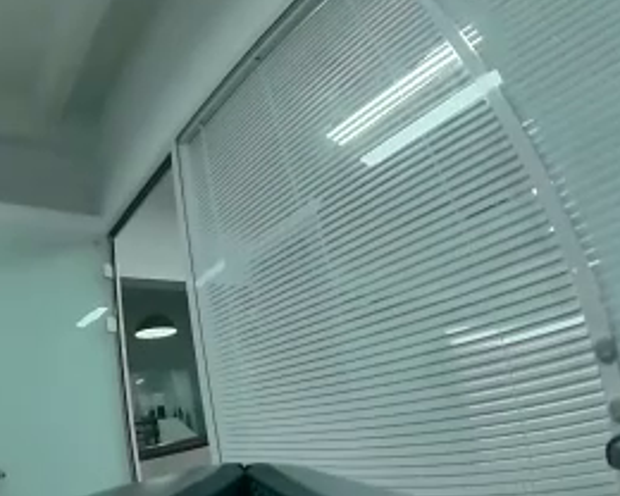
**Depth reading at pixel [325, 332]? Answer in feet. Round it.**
About 3 feet.

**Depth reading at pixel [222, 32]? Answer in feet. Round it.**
About 4 feet.

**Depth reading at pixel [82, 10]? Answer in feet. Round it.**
About 5 feet.

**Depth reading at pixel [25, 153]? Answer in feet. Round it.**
About 6 feet.

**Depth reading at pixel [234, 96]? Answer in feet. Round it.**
About 4 feet.

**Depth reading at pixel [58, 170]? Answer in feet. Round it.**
About 6 feet.

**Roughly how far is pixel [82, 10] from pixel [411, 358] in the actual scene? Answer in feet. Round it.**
About 7 feet.

